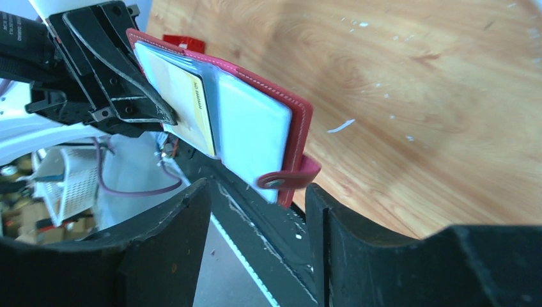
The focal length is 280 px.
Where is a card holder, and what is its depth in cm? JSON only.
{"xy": [273, 113], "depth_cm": 16.2}
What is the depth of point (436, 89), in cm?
23.6
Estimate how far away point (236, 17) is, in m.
0.416
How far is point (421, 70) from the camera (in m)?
0.244
